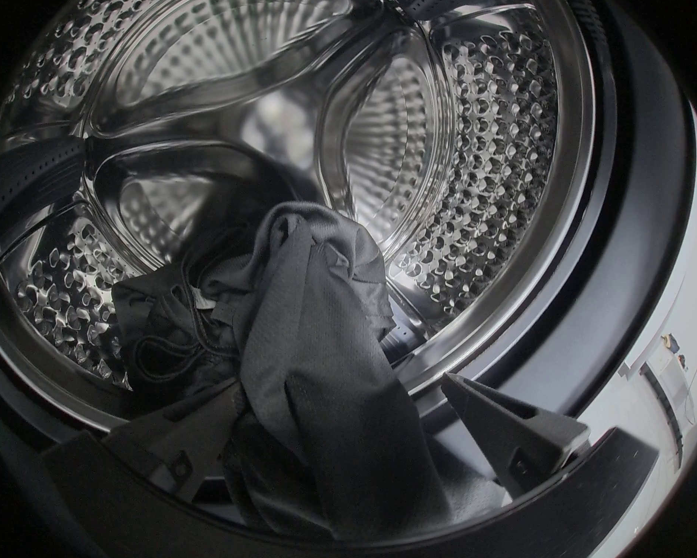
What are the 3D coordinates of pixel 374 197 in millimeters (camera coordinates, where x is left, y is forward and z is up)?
(-36, 254, 113)

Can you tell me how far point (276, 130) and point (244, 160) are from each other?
0.043 metres

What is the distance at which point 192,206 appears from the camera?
16.5 cm

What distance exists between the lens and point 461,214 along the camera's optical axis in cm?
24.0

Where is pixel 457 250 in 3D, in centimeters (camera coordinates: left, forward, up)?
(-15.0, 24.3, 3.9)

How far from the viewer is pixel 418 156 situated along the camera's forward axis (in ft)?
0.816

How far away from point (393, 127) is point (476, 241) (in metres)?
0.185

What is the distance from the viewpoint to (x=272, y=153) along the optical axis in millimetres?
166

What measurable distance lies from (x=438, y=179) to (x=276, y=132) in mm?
228

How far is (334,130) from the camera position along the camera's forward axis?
0.173m

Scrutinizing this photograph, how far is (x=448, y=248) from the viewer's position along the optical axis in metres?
0.254

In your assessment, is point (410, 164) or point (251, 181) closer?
point (251, 181)

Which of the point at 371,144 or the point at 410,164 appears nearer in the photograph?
the point at 371,144

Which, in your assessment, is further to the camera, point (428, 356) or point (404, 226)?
point (404, 226)

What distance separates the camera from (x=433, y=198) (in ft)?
0.884

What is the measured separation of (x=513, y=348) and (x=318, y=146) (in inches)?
9.44

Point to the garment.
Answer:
(317, 350)

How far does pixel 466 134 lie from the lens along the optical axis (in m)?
0.208
